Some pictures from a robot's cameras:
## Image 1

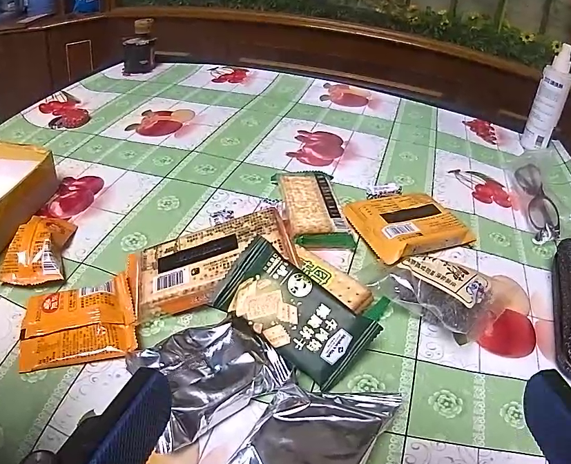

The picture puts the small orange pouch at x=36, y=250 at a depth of 29.4 centimetres.
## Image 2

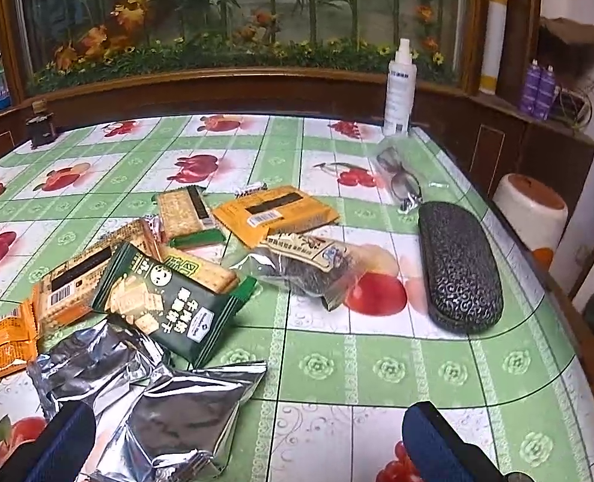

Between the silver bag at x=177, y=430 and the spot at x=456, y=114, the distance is 141.0 centimetres.
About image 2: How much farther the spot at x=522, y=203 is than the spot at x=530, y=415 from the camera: 85.5 centimetres.
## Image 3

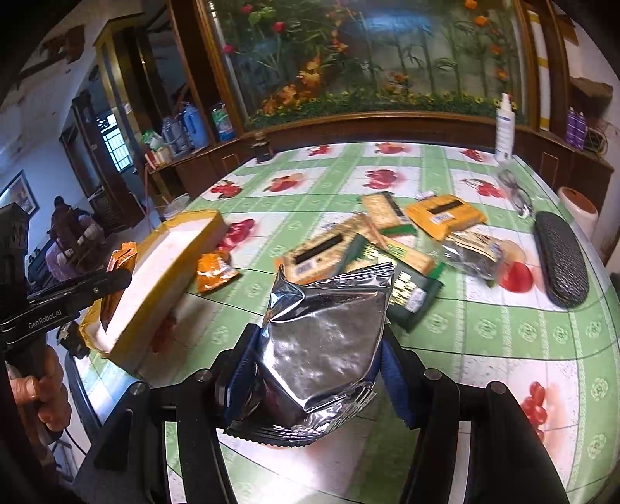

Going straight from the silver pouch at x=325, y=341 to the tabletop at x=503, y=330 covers 18.5 centimetres.
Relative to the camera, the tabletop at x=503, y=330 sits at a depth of 16.6 centimetres.
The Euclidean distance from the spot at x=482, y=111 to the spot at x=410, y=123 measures 42.8 centimetres.
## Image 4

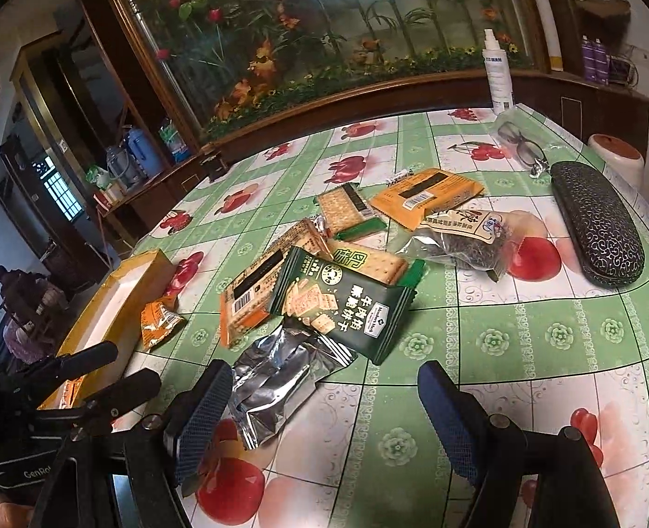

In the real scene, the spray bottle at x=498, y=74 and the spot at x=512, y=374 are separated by 49.8 centimetres, point to point.
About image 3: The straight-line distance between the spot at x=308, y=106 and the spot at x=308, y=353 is 143.0 centimetres.
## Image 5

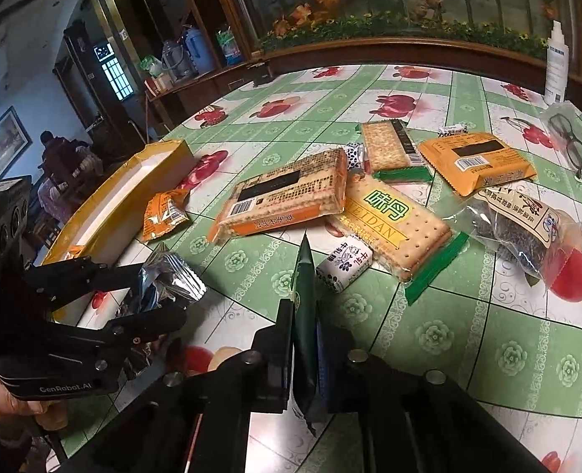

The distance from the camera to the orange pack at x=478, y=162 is 16.3 centimetres.
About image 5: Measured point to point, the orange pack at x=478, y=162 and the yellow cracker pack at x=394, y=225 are 10.4 centimetres apart.
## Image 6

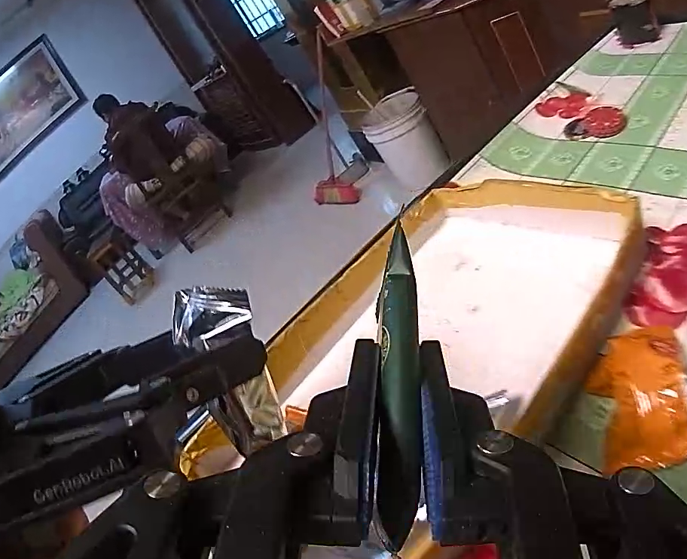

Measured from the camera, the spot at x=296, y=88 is 363.7 centimetres away.
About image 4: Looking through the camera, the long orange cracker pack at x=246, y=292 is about 23.7 centimetres away.
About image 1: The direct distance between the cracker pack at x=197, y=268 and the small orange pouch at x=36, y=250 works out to 14.0 centimetres.
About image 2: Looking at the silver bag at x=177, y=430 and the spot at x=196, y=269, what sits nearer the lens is the silver bag at x=177, y=430.
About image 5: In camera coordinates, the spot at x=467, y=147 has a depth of 17.8 centimetres.
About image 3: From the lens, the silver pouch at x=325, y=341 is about 10.1 centimetres away.
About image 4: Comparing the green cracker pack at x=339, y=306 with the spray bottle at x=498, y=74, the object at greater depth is the spray bottle.
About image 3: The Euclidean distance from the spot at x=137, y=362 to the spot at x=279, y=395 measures 25.7 centimetres.
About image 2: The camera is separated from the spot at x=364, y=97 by 125.6 centimetres.
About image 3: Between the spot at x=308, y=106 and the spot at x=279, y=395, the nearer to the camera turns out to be the spot at x=279, y=395.
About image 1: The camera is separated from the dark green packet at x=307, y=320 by 24.7 centimetres.
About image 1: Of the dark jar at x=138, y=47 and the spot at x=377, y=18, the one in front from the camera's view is the dark jar at x=138, y=47.
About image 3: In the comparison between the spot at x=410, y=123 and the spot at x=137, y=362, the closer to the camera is the spot at x=137, y=362.
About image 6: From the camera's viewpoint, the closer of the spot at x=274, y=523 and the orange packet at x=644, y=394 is the spot at x=274, y=523.
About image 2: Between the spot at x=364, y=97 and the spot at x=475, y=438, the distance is 125.1 centimetres.
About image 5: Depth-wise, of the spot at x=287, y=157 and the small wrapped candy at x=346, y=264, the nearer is the small wrapped candy at x=346, y=264.
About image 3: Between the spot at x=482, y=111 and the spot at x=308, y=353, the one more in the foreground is the spot at x=308, y=353.
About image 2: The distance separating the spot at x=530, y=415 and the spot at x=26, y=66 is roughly 181.5 centimetres.
